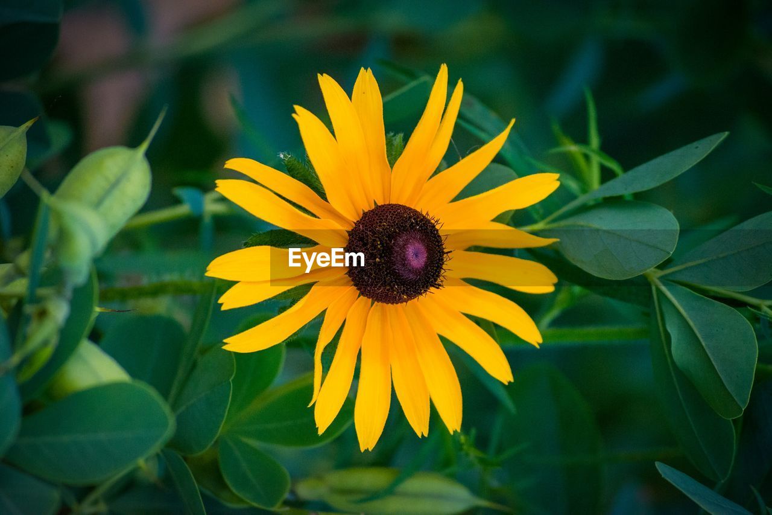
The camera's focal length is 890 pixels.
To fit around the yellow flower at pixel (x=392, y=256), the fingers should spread 7.3 cm.
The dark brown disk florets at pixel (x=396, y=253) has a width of 2.0 cm.
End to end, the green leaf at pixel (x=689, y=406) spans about 4.1 cm.
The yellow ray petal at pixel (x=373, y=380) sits 17.4 cm from the camera.
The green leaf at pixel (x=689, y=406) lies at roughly 18.7 cm from the camera.
